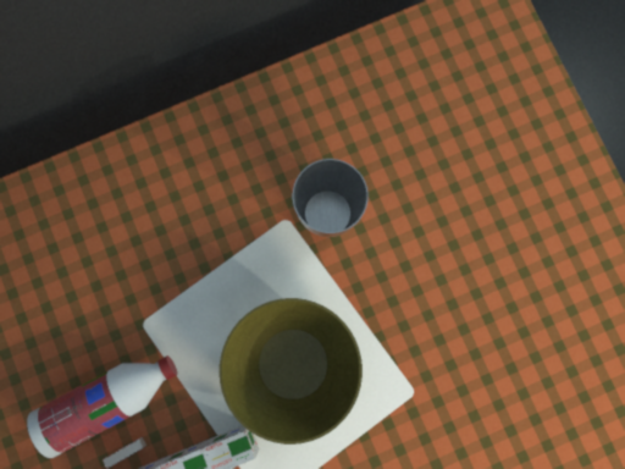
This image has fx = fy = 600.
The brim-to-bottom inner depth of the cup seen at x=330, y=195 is 13 centimetres.
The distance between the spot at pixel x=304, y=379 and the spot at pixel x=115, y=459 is 28 centimetres.
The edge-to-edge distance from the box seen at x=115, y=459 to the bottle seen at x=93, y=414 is 4 centimetres.
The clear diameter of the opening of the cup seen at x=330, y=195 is 9 centimetres.
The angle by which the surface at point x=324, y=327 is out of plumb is 35°.
